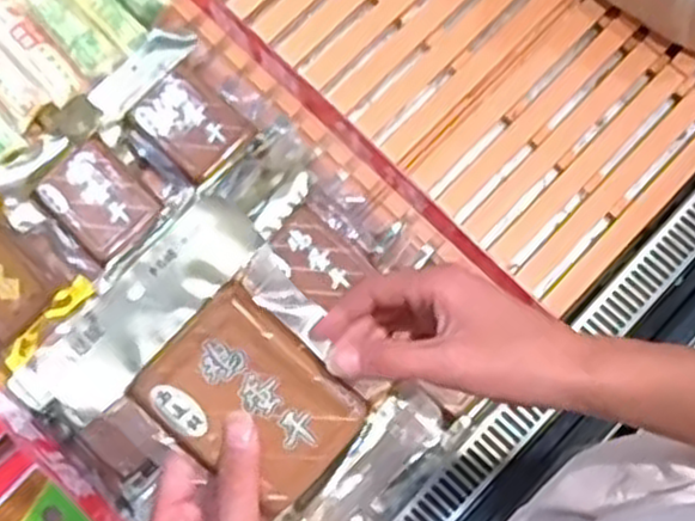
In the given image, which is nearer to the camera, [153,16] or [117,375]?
[117,375]

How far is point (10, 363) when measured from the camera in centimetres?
82.3

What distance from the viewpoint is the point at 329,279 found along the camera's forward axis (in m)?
0.84

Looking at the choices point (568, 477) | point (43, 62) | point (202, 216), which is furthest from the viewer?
point (43, 62)

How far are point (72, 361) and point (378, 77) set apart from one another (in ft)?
1.93

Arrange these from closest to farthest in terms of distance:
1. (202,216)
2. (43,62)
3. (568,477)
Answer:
(202,216) → (568,477) → (43,62)

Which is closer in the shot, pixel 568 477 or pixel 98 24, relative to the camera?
pixel 568 477

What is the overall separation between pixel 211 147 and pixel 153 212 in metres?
0.08

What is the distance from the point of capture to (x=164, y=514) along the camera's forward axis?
1.475ft

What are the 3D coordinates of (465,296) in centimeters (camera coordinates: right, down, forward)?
(6.1, 1.9, 46.3)

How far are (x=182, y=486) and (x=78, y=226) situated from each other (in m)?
0.44

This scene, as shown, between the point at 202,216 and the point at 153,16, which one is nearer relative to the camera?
the point at 202,216

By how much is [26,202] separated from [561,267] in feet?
1.72

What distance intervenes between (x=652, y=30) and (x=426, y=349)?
636 millimetres

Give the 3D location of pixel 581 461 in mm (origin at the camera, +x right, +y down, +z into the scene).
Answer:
(146, 126, 550)

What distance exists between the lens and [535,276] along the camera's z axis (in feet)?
3.02

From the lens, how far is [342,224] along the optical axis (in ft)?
2.86

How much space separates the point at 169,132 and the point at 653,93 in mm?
500

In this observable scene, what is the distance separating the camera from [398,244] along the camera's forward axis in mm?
869

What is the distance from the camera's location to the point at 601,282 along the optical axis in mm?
912

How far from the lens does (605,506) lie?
493 millimetres

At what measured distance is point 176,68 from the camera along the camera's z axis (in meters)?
0.86

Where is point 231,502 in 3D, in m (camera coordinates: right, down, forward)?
(-0.056, 0.117, 0.431)
